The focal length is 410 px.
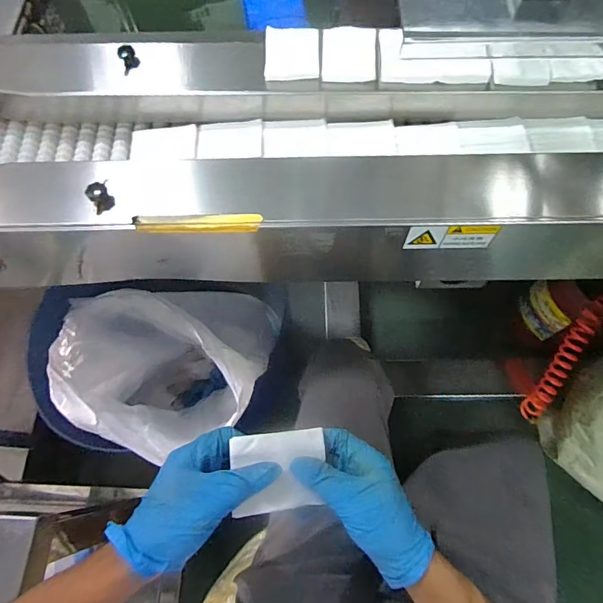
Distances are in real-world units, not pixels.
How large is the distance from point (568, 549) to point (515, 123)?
127.1cm

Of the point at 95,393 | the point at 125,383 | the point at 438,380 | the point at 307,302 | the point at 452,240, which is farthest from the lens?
the point at 438,380

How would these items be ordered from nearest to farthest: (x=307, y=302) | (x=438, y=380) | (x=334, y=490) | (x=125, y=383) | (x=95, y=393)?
(x=334, y=490)
(x=95, y=393)
(x=125, y=383)
(x=307, y=302)
(x=438, y=380)

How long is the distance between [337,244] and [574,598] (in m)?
1.219

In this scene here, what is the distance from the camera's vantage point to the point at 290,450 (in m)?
0.392

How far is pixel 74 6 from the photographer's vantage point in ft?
4.400

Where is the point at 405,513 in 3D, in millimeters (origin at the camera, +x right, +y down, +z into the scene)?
(96, 196, 382)

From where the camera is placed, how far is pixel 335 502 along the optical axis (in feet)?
1.229

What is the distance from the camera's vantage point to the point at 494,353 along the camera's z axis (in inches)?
50.82

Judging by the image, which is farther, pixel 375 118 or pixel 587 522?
pixel 587 522

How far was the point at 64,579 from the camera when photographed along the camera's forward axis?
0.322 meters

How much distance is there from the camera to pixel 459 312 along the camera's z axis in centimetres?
132.8

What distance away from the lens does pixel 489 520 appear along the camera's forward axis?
24.92 inches

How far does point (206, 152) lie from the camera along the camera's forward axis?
566 millimetres

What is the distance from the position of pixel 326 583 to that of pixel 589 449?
32.36 inches

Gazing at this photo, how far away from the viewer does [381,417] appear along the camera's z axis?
63.5cm

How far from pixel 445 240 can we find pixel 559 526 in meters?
1.228

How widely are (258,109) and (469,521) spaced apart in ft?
2.229

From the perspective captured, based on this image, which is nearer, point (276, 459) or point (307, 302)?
point (276, 459)

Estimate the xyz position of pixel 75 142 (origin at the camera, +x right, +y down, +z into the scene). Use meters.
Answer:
(-0.327, -0.230, 0.599)

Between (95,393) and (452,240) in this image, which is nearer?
(452,240)

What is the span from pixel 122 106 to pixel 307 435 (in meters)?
0.544

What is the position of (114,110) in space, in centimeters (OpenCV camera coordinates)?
(-27.9, -28.5, 61.7)
